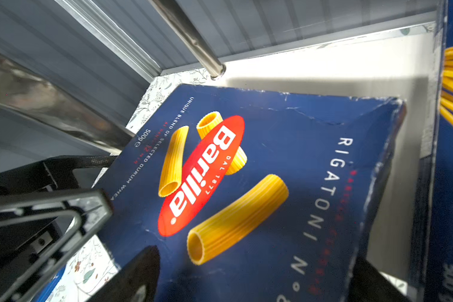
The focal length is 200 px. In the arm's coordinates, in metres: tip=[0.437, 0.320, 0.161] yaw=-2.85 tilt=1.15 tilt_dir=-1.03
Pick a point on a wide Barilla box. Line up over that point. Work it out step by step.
Wide Barilla box: at (245, 182)
Spot straight below the gripper: (245, 257)
Offset right in the picture ≈ 0.002 m
Offset up in the picture ≈ 0.034 m
Picture right, in the arm's axes = (cos(yaw), sin(yaw)) = (cos(-2.85), sin(-2.85)) = (-0.958, -0.287)
Picture up, in the arm's axes = (-sin(yaw), cos(yaw)) = (0.287, -0.958)
Move = offset right × picture right + offset up × picture up = 0.002 × (-0.958, -0.287) + 0.034 × (0.287, -0.958) = (0.008, -0.033) m
Goal = tip + move = (0.437, 0.320) + (0.008, -0.033) = (0.445, 0.287) m
Distance to move = √(0.008² + (-0.033)²) = 0.034 m
Lined up before the move (within 0.02 m)? 0.034 ≥ 0.02, so no
